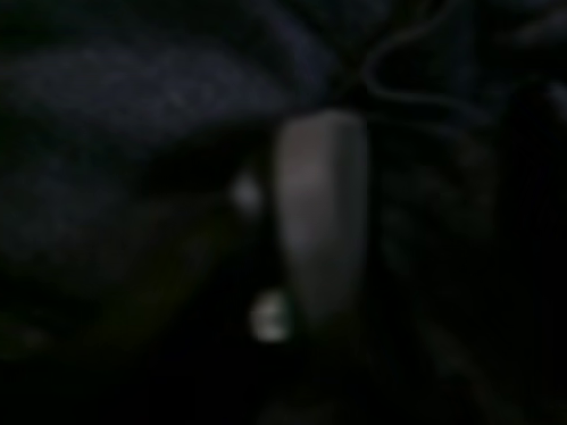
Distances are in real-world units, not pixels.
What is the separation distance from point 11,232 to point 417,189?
72 mm

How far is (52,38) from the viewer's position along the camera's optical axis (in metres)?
0.120

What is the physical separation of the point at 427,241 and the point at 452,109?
2.3 centimetres

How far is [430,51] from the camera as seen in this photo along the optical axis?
10.1 cm

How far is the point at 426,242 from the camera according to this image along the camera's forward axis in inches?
4.07

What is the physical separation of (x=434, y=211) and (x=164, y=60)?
0.053 m

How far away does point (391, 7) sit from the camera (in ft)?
0.341

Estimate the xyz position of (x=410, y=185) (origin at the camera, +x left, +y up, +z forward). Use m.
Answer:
(-0.021, 0.004, 0.103)

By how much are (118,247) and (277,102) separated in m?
0.039

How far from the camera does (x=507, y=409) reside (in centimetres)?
10.0

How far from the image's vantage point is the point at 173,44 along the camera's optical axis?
0.115 m

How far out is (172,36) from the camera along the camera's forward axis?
0.115m

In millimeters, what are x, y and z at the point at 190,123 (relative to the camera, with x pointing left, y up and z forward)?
(15, 15, 114)

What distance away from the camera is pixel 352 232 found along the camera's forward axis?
9.0 cm

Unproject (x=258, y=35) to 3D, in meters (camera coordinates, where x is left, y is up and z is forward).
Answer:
(0.004, 0.030, 0.111)

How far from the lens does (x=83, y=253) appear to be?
123 mm

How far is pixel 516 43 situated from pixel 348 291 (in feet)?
0.161

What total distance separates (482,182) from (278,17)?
45 millimetres
